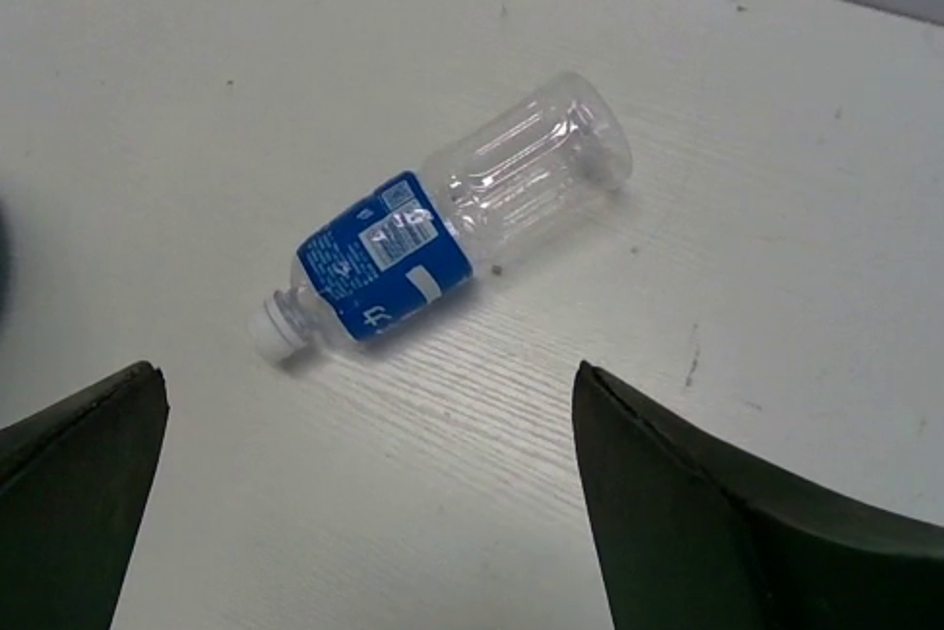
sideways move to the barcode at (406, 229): Right by 8 mm.
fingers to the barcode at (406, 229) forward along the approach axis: 173 mm.
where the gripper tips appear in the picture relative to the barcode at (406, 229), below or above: Below.
